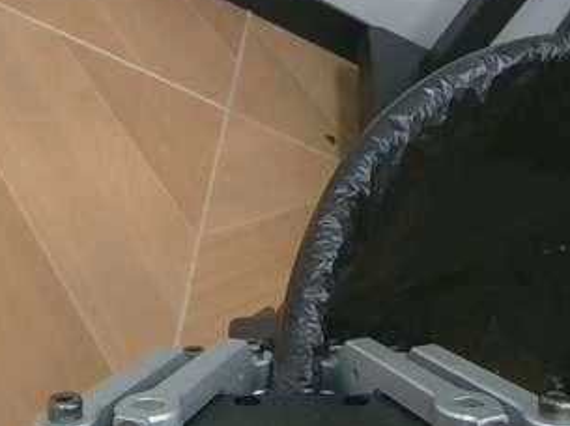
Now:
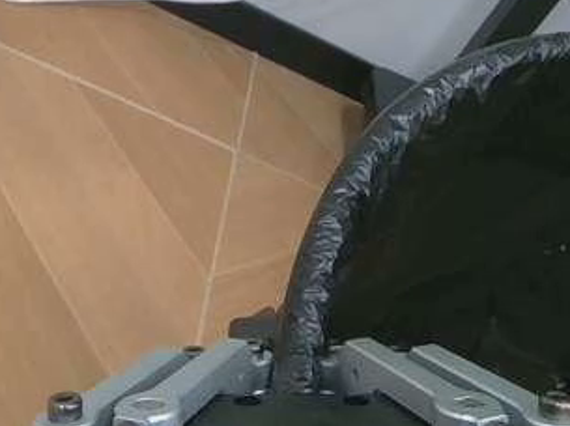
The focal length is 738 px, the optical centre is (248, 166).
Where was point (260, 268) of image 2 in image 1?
[250, 228]
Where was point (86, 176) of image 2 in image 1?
[72, 132]
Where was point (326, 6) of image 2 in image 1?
out of view
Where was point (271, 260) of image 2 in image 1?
[261, 220]
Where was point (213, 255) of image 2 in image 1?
[202, 214]
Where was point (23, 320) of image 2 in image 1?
[3, 277]
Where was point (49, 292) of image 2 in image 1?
[31, 249]
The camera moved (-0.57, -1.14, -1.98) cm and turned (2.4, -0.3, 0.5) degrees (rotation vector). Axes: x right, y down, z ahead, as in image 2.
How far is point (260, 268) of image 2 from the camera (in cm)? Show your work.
In image 1: (250, 228)
Lens distortion: small
With the camera's turn undone = (250, 228) rotated by (-2.4, 0.3, -0.5) degrees = (255, 259)
Disparity in y = 259 - 268 = -9 px, too small to triangulate
Depth by eye ≈ 72.7 cm
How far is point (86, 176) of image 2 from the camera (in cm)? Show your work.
In image 1: (72, 132)
Lens distortion: small
With the camera's turn undone = (72, 132) rotated by (-2.4, 0.3, -0.5) degrees = (76, 164)
Disparity in y = 164 - 176 = -12 px
Pixels from centre = 164 - 166 = -2 px
Depth = (focal length * move down - pixels from centre * move ahead) / disparity = (738 * (-1.14) - (-2) * (-1.98)) / (-12) = (-841.32 - 3.96) / (-12) = -845.28 / (-12) = 70.4 cm
